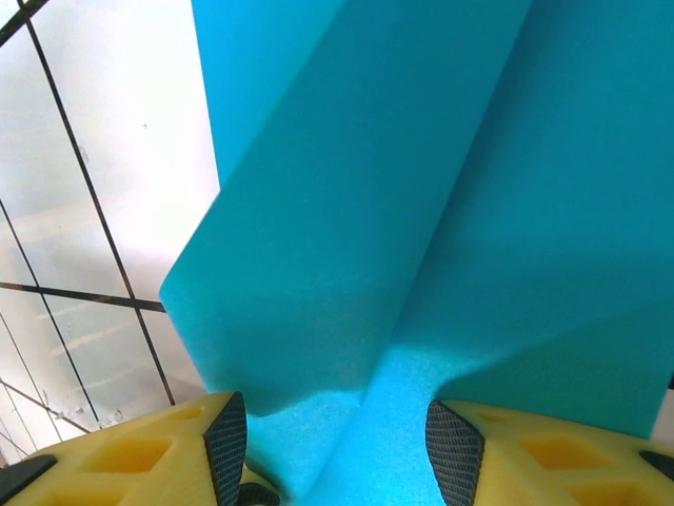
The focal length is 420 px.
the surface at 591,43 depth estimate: 2.1 in
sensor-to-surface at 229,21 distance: 3.3 in
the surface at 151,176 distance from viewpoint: 4.8 in
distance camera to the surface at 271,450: 4.5 in
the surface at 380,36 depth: 2.5 in
